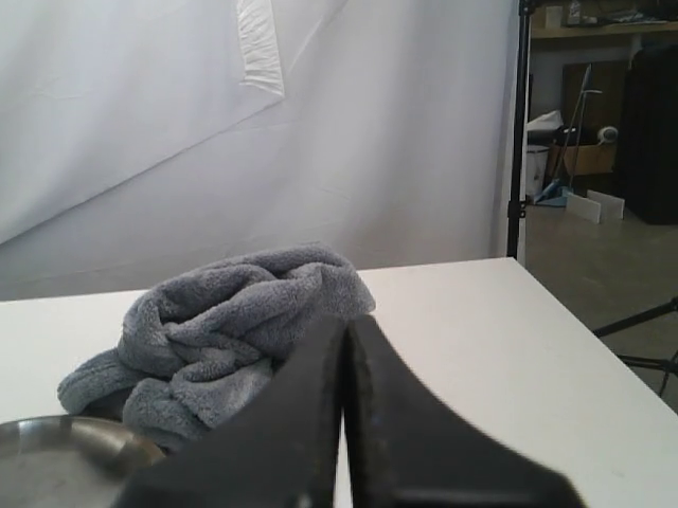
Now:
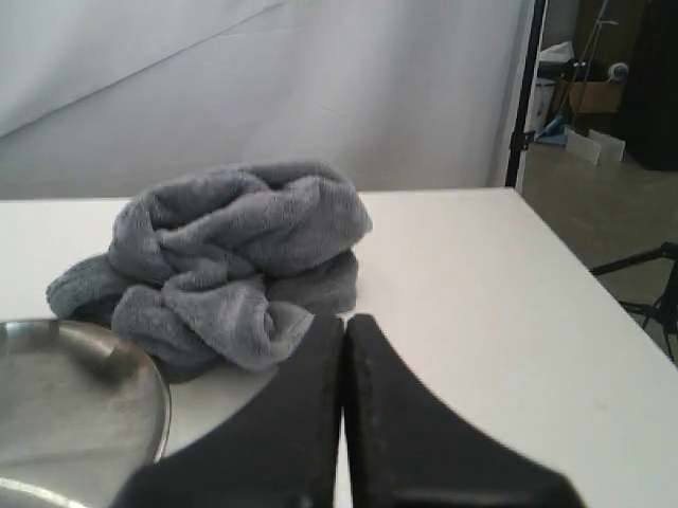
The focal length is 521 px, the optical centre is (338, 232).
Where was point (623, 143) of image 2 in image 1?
[622, 201]
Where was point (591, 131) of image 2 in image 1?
[589, 192]
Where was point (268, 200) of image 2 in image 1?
[272, 288]
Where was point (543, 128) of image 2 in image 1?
[542, 191]
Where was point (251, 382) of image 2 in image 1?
hidden
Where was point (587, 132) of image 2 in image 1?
[585, 193]
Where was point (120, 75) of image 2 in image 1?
[129, 172]
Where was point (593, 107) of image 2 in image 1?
[588, 169]
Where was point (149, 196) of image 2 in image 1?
[158, 292]
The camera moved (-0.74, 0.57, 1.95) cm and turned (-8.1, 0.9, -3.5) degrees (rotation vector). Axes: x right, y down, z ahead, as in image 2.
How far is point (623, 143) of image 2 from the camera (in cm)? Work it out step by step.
Same point in image 1: (622, 201)
Lens distortion: small
With the camera's turn undone = (622, 201) rotated by (8.1, -0.9, 3.5) degrees = (620, 144)
Shift in x = 620 − 623 = -3 px, too small to triangulate
Depth by eye ≈ 286.4 cm
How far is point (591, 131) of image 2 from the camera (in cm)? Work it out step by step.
Same point in image 1: (589, 192)
Lens distortion: small
With the camera's turn undone = (589, 192) rotated by (8.1, -0.9, 3.5) degrees = (588, 133)
Shift in x = 588 − 591 = -3 px, too small to triangulate
Depth by eye ≈ 305.7 cm
